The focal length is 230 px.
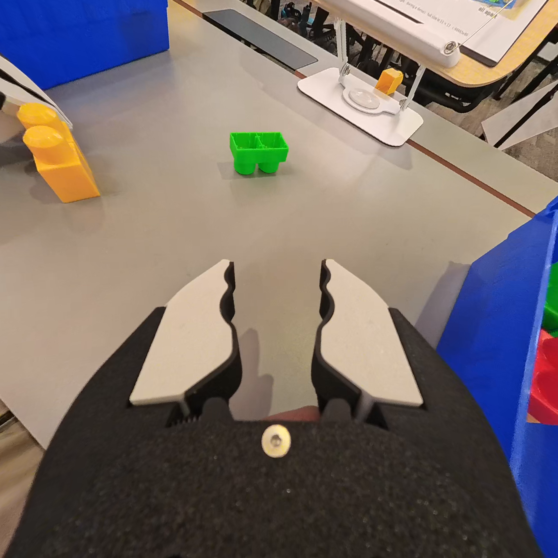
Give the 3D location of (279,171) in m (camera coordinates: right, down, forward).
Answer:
(0.000, -0.146, 0.316)

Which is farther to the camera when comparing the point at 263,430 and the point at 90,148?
the point at 90,148

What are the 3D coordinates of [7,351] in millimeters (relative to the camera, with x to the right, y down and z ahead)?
(-192, 52, 166)

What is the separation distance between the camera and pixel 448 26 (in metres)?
0.28

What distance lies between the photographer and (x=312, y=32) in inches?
88.48

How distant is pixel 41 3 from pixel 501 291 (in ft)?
1.77

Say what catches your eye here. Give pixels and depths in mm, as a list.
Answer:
- grey table [347,205]: 311 mm

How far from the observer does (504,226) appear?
0.36 metres

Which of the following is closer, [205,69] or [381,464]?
[381,464]

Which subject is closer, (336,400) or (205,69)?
(336,400)

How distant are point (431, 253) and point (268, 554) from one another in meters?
0.34

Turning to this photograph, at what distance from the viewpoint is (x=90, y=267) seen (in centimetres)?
20.5

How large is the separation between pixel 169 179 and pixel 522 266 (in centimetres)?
35.2

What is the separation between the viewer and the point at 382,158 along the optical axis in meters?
0.38

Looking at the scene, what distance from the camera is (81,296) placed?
0.633ft

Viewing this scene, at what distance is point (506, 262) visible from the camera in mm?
224

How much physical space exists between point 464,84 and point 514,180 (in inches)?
9.88

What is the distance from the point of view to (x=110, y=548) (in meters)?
0.04
